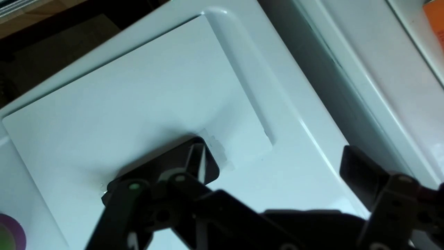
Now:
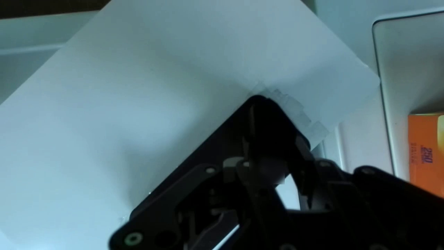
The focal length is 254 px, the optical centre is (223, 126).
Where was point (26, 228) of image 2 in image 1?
hidden
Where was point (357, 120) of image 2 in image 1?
[369, 35]
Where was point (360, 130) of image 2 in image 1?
[378, 43]
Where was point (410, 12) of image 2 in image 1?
out of view
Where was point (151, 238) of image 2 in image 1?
on the gripper
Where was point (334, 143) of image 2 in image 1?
[356, 68]
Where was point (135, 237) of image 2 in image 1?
on the gripper
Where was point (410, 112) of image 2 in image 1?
[424, 2]
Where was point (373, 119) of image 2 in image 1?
[386, 27]
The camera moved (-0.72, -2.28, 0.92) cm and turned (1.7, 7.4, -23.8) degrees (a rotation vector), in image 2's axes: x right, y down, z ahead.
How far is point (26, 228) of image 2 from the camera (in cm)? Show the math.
Match in image 1: hidden, so can't triangulate
Depth by eye ≈ 16.9 cm
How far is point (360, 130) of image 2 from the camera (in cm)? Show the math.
Match in image 1: (378, 43)
Lens distortion: small
With the camera's turn undone = (378, 43) rotated by (-1.7, -7.4, 23.8) degrees = (353, 114)
Shift in y = 114 - 130 = -16 px
Pixels from centre = 114 - 126 = -12 px
Depth = (focal length * move down - pixels from centre * move ahead) / shift = (254 * (-2.28) - (-12) * 0.92) / (-16) = (-579.12 - (-11.04)) / (-16) = -568.08 / (-16) = 35.5 cm
